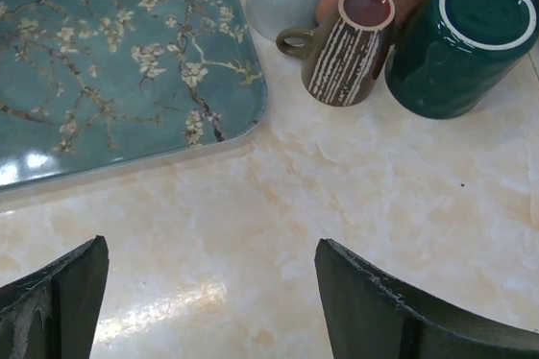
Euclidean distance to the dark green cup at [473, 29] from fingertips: 272 mm.
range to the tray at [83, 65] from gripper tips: 295 mm.
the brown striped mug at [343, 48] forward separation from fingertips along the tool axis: 203 mm.
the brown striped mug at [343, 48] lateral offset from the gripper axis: Right 95 mm.
